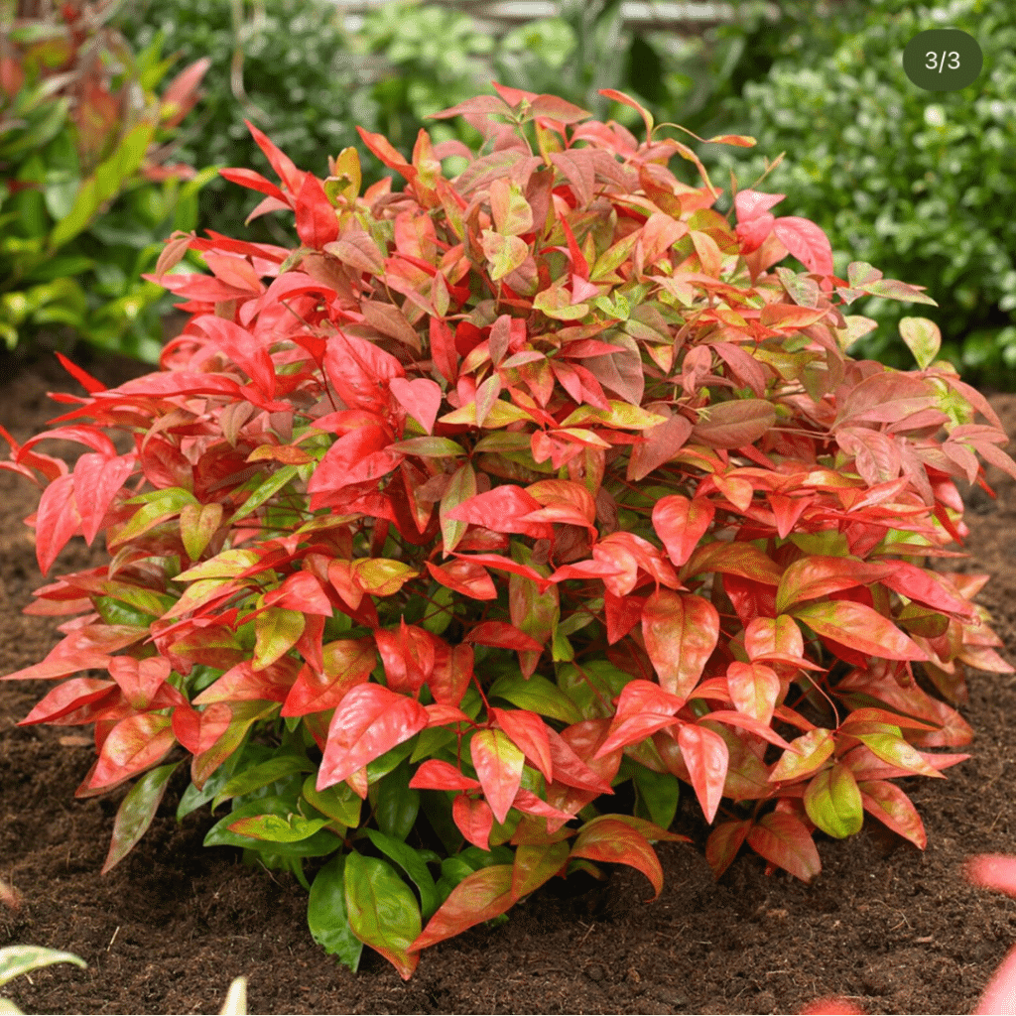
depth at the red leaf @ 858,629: 74.4 cm
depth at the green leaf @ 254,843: 79.8 cm
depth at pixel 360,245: 76.6 cm
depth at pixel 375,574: 74.0 cm
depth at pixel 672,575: 74.4 cm
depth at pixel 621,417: 73.6 cm
